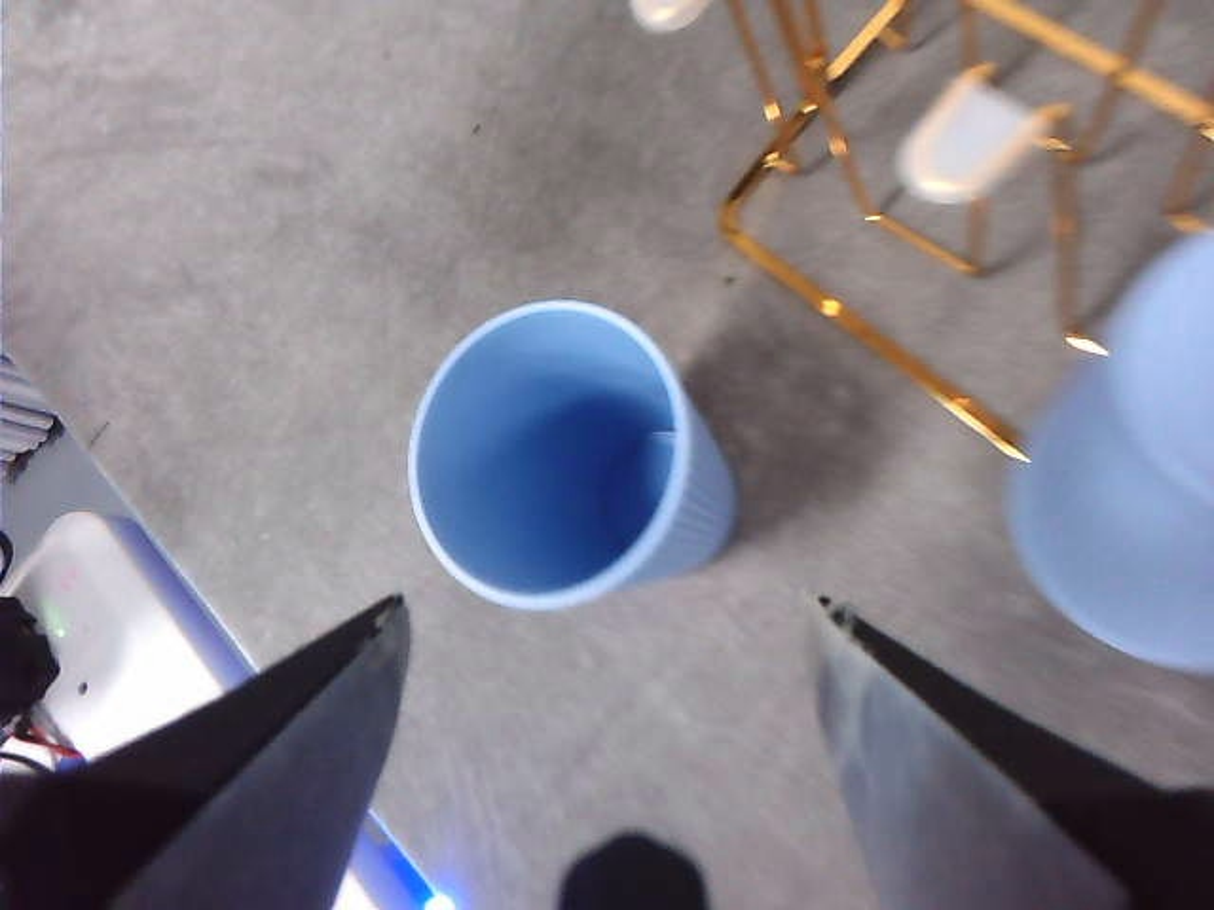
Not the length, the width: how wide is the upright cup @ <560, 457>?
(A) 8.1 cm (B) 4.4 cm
(A)
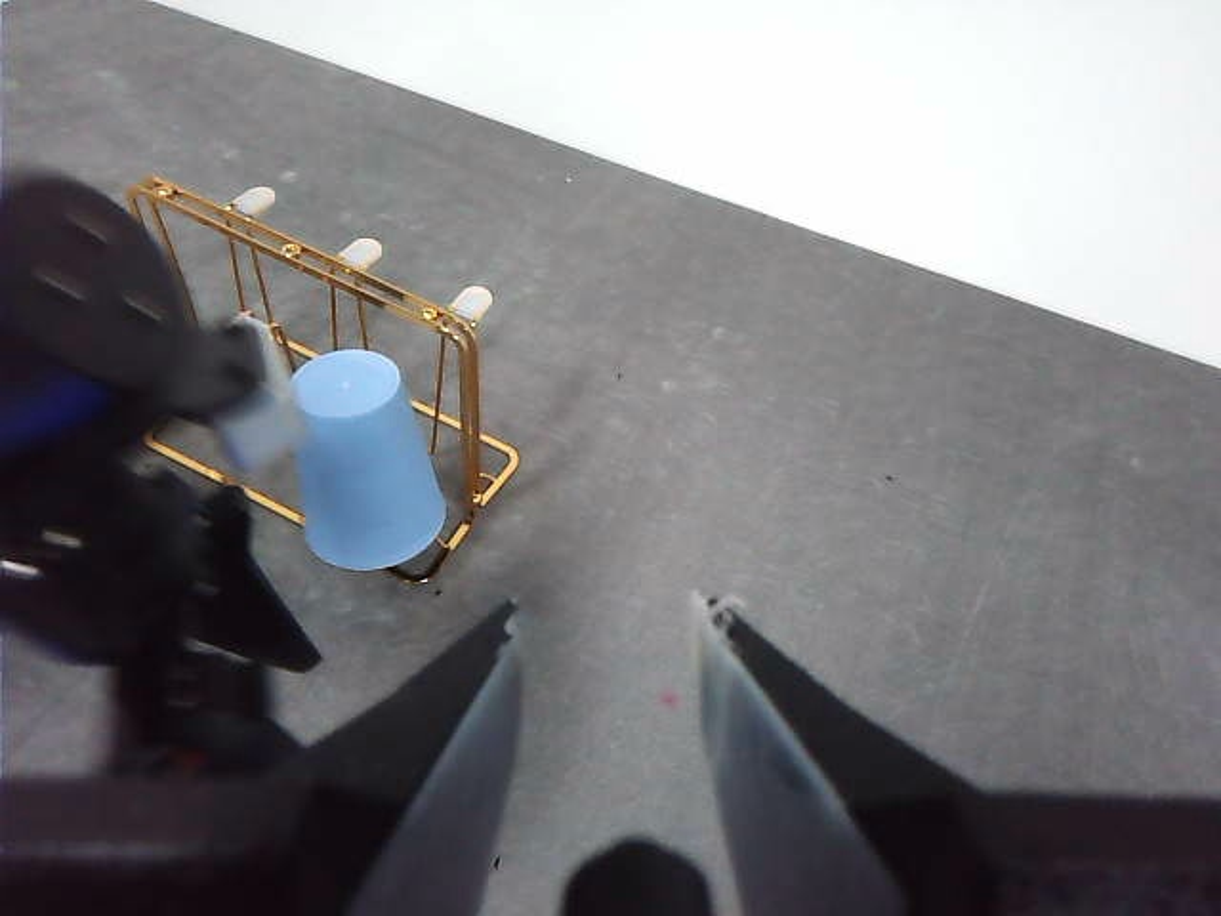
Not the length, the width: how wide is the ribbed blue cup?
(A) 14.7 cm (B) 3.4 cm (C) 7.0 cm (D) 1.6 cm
(C)
